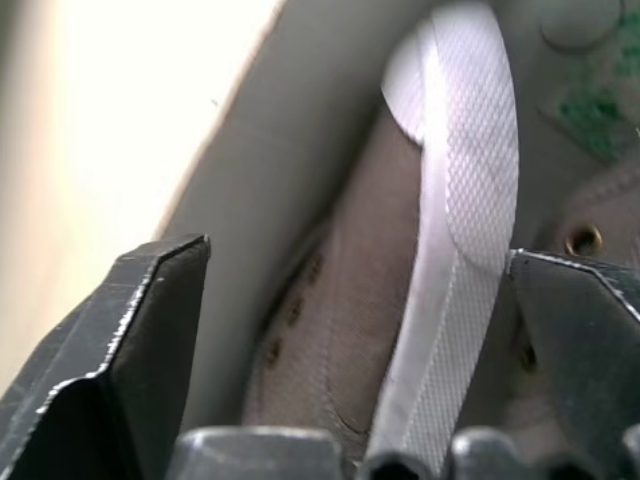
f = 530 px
> What depth does the camera see point <636, 325> at?
I'd estimate 6.9 cm.
> If you stretched a string from point <103, 477> straight to point <114, 406>, how long would it be?
They're about 1.1 cm apart.
> Say the depth of point <19, 394>.
Approximately 5.9 cm.
